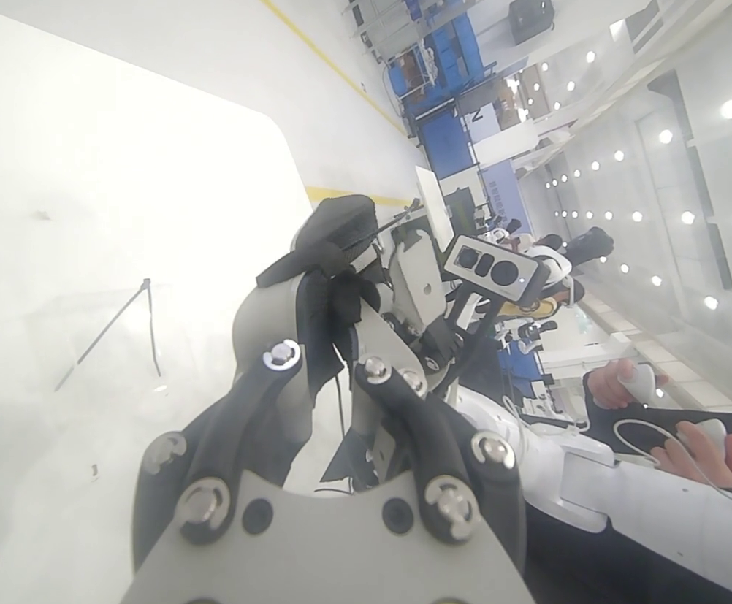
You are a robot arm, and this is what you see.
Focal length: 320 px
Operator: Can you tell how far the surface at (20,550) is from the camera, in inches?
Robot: 7.8 in.
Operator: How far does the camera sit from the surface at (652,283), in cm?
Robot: 735.4 cm.
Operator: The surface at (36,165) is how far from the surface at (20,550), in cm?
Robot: 28.6 cm.
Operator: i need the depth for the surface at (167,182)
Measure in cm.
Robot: 36.2 cm.
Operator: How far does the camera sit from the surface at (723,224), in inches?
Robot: 234.9 in.
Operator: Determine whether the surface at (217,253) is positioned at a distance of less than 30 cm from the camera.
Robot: No.
